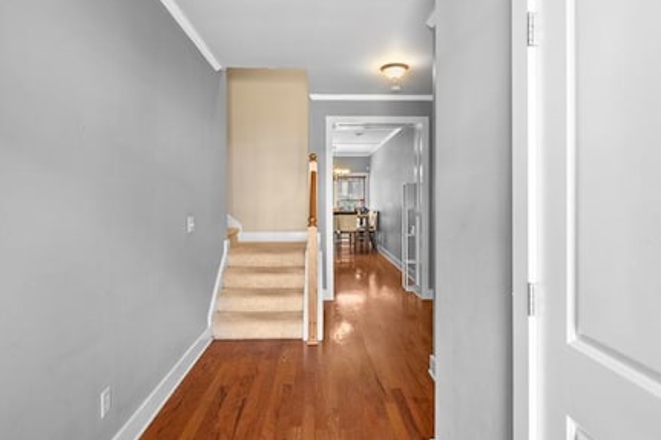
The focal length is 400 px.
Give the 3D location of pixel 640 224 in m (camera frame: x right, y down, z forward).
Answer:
(0.55, 0.01, 0.71)

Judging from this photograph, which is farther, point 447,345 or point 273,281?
point 273,281

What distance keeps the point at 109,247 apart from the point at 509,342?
1723mm

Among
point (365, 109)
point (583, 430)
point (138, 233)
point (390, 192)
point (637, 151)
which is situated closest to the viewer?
point (637, 151)

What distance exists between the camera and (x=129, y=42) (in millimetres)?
2050

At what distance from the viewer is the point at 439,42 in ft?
5.65

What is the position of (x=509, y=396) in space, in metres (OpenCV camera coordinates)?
(0.52, 0.52, 1.18)

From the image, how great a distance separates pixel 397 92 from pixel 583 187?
424 centimetres

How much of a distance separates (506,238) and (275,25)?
8.00 feet

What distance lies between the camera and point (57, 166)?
4.90 ft

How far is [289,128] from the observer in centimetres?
530

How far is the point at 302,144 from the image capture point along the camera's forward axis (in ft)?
17.5

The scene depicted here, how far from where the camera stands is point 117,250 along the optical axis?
194 centimetres

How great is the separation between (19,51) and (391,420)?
2.34 m

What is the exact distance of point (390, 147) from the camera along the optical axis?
8.40 meters

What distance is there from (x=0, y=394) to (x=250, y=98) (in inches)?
180

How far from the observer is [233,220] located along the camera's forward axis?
17.5 feet

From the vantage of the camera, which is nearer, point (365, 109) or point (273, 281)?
point (273, 281)

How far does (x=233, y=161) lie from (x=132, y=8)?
3.26m

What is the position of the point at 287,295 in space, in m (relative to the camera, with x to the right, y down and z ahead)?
(-0.42, 0.73, 3.88)

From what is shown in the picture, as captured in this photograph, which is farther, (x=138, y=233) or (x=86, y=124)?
(x=138, y=233)

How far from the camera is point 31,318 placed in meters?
1.36

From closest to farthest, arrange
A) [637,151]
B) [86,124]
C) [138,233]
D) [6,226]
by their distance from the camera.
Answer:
[637,151], [6,226], [86,124], [138,233]
